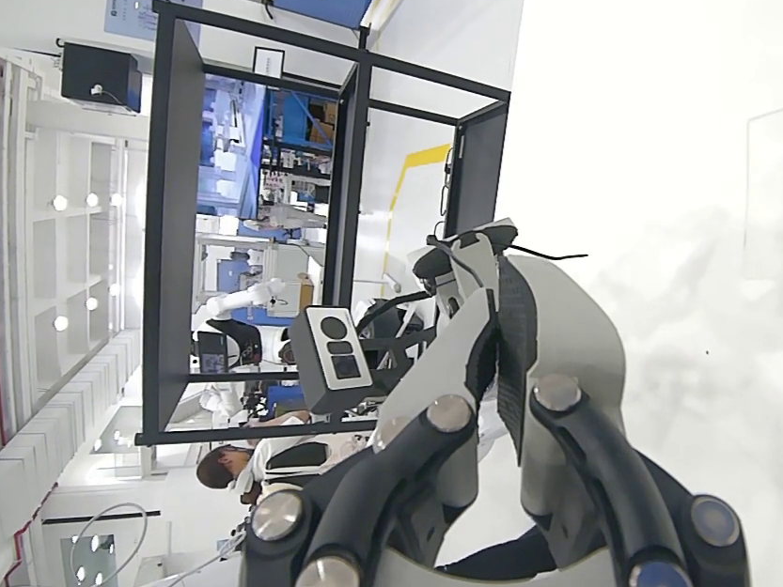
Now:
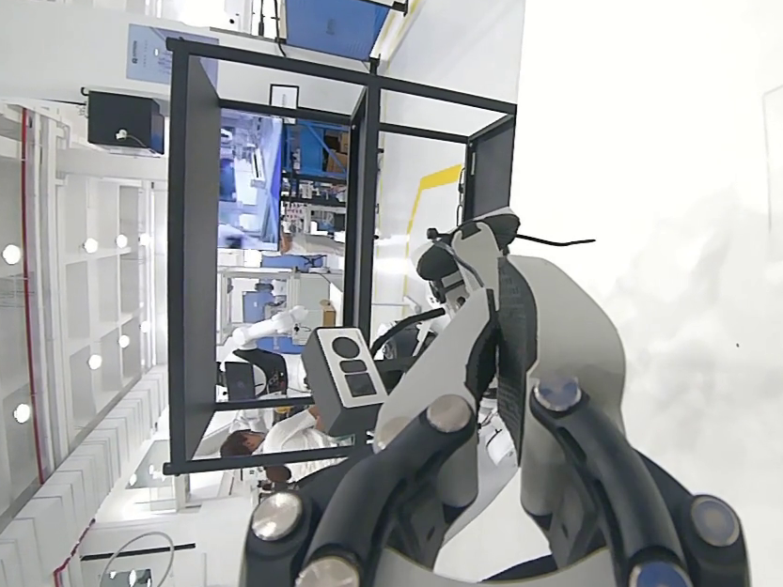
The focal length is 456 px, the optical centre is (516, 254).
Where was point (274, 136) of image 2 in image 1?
[256, 101]
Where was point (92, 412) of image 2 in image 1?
[57, 375]
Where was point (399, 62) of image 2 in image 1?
[389, 33]
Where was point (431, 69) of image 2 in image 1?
[424, 43]
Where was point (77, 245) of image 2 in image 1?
[45, 202]
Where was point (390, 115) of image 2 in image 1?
[380, 91]
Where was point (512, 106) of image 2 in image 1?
[505, 93]
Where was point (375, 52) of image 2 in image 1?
[366, 20]
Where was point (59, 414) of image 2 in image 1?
[23, 375]
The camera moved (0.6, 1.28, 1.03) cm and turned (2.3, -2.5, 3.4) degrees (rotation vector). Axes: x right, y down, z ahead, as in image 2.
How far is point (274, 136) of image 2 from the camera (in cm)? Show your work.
In image 1: (256, 101)
Lens distortion: small
Corrected for the turn = (256, 101) rotated by (-2.3, 2.5, -3.4) degrees = (277, 139)
Disparity in x = 277 - 274 = 3 px, too small to triangulate
Estimated depth ≈ 406.3 cm
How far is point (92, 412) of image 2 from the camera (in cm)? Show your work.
In image 1: (57, 375)
Lens distortion: too large to triangulate
Estimated depth ≈ 435.0 cm
